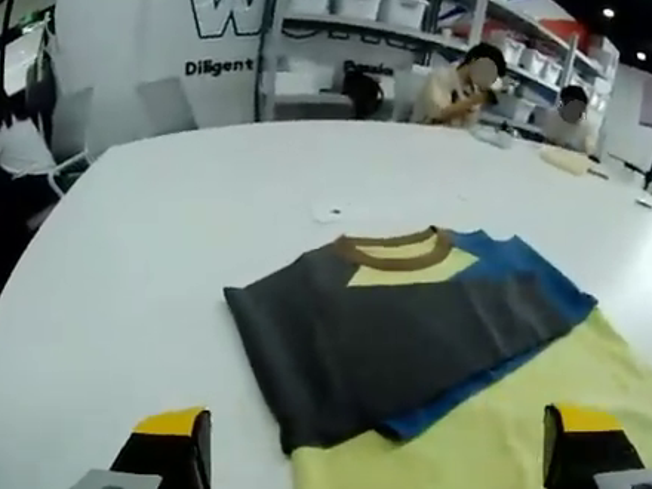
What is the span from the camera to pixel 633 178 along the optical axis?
3.657 feet

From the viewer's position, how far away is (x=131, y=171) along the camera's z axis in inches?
21.29

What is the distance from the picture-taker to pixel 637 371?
0.580 feet

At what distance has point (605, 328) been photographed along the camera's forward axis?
0.227m

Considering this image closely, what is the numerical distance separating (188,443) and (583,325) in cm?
34.8

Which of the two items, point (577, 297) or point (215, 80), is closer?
point (577, 297)

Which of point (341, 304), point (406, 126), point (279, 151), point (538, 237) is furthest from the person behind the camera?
point (406, 126)

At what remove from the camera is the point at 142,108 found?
1313mm

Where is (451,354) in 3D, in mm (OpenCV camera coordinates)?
(91, 82, 210)

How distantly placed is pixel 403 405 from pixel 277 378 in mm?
82

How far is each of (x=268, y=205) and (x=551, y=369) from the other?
372 mm

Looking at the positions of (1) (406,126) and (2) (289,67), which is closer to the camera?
(1) (406,126)

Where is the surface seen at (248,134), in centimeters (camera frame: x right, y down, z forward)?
(-20.3, -27.8, 74.8)

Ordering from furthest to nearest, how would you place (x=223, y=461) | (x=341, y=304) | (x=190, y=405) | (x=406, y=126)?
(x=406, y=126) → (x=341, y=304) → (x=190, y=405) → (x=223, y=461)

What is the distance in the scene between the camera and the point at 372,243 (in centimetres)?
33.6

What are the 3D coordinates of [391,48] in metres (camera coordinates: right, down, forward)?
(0.500, -1.757, 2.363)

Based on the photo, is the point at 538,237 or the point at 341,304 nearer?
the point at 341,304

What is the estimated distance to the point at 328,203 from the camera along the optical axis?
42.1 centimetres

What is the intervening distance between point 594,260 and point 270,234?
0.470 meters

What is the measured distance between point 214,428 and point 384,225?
0.964 ft

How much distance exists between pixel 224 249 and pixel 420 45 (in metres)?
2.917

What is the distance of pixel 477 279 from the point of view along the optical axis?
29.1cm

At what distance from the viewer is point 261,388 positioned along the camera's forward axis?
18.6 cm
